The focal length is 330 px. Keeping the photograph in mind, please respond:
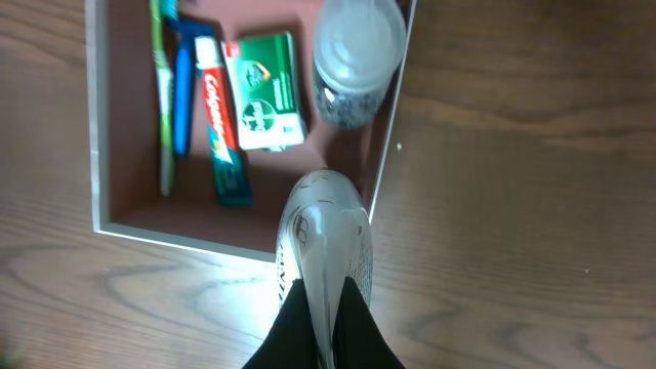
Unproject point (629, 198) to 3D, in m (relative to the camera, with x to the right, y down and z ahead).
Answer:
(0.275, 0.014, 0.297)

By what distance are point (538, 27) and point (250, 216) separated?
29.1 centimetres

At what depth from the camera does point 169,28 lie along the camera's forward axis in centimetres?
26.9

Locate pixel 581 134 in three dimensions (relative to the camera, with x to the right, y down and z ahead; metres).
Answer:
(0.222, -0.042, 0.285)

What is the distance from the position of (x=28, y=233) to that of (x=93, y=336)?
0.441ft

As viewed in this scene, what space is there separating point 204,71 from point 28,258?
0.290 meters

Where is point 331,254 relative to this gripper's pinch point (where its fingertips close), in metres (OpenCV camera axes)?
(0.002, -0.017, -0.014)

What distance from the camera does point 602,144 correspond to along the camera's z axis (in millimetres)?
286

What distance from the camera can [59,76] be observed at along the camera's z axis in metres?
0.300

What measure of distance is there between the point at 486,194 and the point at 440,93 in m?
0.102

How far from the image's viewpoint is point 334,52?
0.513ft

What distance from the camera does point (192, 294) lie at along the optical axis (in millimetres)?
352

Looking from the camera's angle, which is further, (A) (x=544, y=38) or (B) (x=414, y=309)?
(B) (x=414, y=309)

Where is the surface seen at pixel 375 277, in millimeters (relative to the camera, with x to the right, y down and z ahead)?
(51, 94, 333)

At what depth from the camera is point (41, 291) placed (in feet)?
1.189

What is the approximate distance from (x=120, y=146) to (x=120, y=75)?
0.165 ft

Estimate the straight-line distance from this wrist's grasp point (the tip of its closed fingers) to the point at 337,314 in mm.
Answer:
24

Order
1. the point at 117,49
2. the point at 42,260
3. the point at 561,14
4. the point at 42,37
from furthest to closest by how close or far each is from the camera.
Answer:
the point at 42,260 > the point at 42,37 > the point at 561,14 > the point at 117,49

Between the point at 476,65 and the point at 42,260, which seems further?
the point at 42,260

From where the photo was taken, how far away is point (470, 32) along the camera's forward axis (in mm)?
270

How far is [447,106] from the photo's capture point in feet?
0.939

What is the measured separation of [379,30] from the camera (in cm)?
15.6

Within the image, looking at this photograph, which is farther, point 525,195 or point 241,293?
point 241,293

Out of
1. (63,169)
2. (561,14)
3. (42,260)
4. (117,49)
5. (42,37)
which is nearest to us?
(117,49)

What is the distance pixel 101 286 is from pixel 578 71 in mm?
502

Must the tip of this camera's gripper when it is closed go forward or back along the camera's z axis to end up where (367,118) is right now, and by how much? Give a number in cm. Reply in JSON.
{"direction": "forward", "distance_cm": 10.5}

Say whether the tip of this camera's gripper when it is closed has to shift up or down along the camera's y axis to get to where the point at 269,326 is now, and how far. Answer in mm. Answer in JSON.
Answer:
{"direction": "down", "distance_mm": 119}
